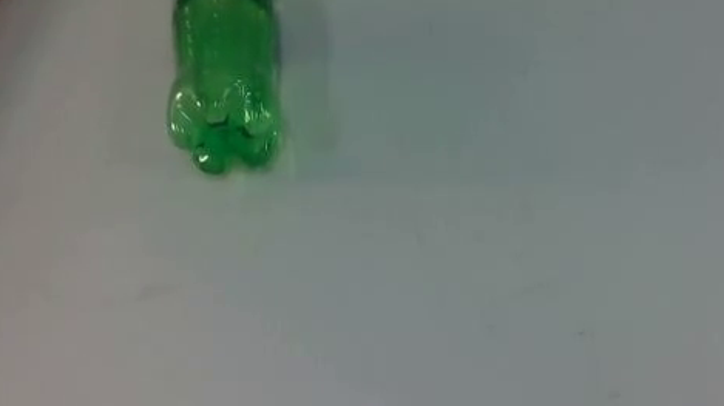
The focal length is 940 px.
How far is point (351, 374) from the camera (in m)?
0.458
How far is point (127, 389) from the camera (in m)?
0.458
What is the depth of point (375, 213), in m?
0.524
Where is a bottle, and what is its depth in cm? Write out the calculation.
Location: (224, 111)
Edge pixels: (175, 31), (277, 31)
Size in pixels = 277 - 175 = 102 px
Real size ~ 6.1 cm
Depth = focal length * real size / size in pixels = 940 * 6.1 / 102 = 56.2 cm
